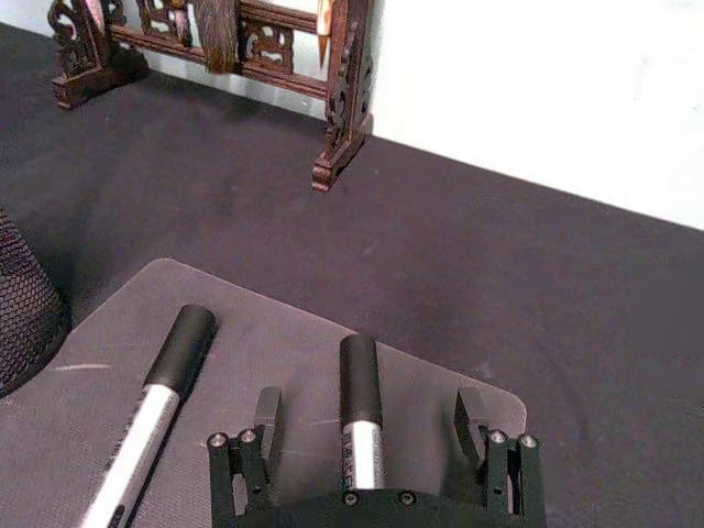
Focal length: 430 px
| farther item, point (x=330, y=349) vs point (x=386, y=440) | point (x=330, y=349) |
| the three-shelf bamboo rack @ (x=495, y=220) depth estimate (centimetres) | not found |
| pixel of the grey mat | (x=265, y=331) |
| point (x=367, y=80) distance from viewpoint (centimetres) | 35.0 |
